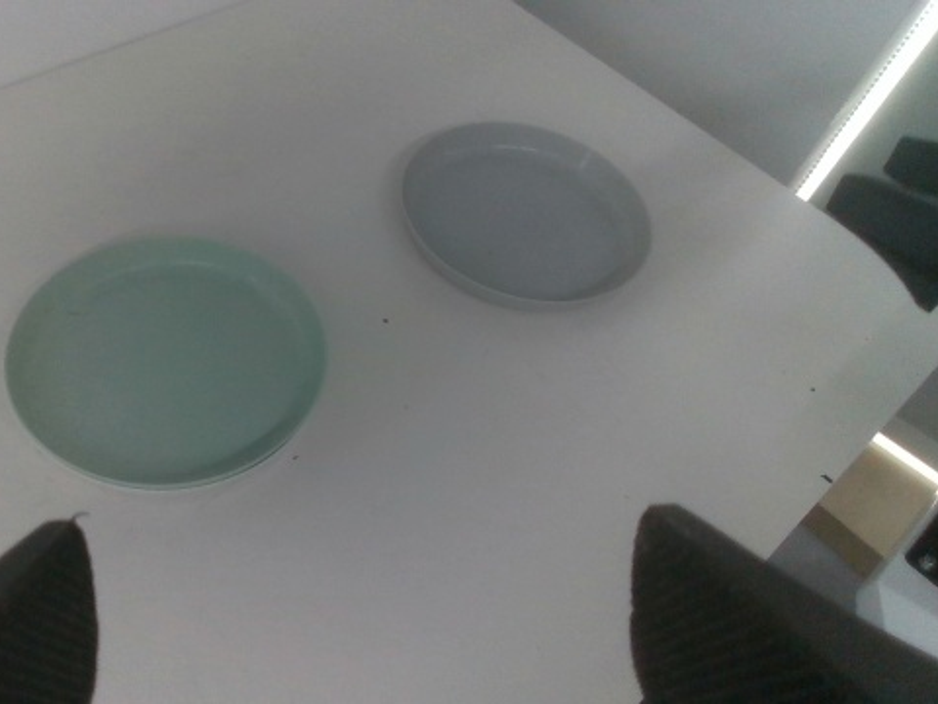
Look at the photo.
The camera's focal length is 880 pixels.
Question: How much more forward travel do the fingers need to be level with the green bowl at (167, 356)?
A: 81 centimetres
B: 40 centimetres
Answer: B

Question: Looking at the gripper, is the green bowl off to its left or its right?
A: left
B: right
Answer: A

